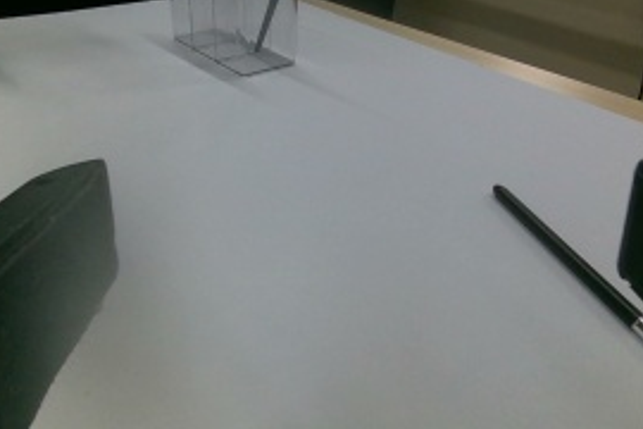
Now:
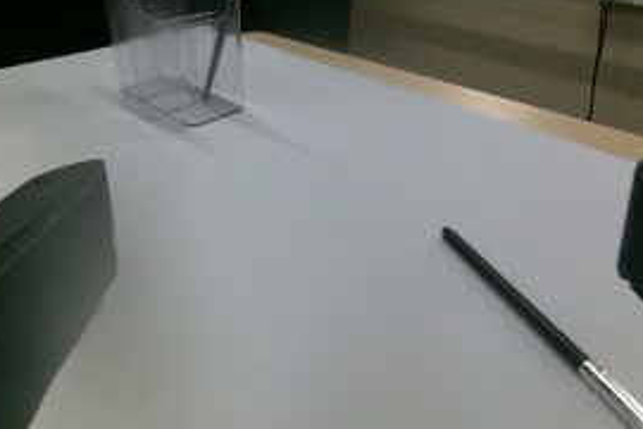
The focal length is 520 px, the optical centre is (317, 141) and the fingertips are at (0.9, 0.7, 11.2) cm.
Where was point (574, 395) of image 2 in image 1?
[627, 350]
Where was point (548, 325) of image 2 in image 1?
[601, 281]
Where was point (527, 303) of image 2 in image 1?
[580, 260]
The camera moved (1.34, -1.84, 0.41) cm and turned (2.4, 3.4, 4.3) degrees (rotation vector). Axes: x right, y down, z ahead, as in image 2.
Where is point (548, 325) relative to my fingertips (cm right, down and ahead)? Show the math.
Match in image 1: (601, 281)
Lens distortion: small
With the camera's turn undone = (601, 281) rotated by (-2.4, -3.4, -4.3) degrees = (575, 280)
Disparity in y = 280 − 325 = -45 px
Pixels from centre = 280 − 141 = 139 px
Depth = (focal length × move down − pixels from centre × move ahead) ÷ disparity = (520 × (-1.84) − 139 × 0.41) ÷ (-45) = (-956.8 − 56.99) ÷ (-45) = -1013.79 ÷ (-45) = 22.5 cm
Right of the camera = (x − centre x) × depth ÷ focal length = (548 − 317) × 22.5 ÷ 520 = 10.0 cm
Down from the camera = (y − centre y) × depth ÷ focal length = (325 − 141) × 22.5 ÷ 520 = 8.0 cm
From the fingertips = (right, down, depth) − fingertips = (10.0, 8.0, 22.5) − (0.9, 0.7, 11.2) = (9.1, 7.3, 11.3) cm
Between the fingers? no
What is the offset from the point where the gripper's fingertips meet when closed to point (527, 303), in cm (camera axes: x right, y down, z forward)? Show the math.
Match in image 1: (580, 260)
Lens distortion: small
With the camera's turn undone = (580, 260) rotated by (-2.4, -3.4, -4.3) degrees = (553, 261)
Disparity in y = 261 − 303 = -42 px
Pixels from centre = 261 − 141 = 120 px
Depth = (focal length × move down − pixels from centre × move ahead) ÷ disparity = (520 × (-1.84) − 120 × 0.41) ÷ (-42) = (-956.8 − 49.2) ÷ (-42) = -1006 ÷ (-42) = 24.0 cm
Right of the camera = (x − centre x) × depth ÷ focal length = (527 − 317) × 24.0 ÷ 520 = 9.7 cm
Down from the camera = (y − centre y) × depth ÷ focal length = (303 − 141) × 24.0 ÷ 520 = 7.5 cm
From the fingertips = (right, down, depth) − fingertips = (9.7, 7.5, 24.0) − (0.9, 0.7, 11.2) = (8.8, 6.8, 12.8) cm
Between the fingers? no
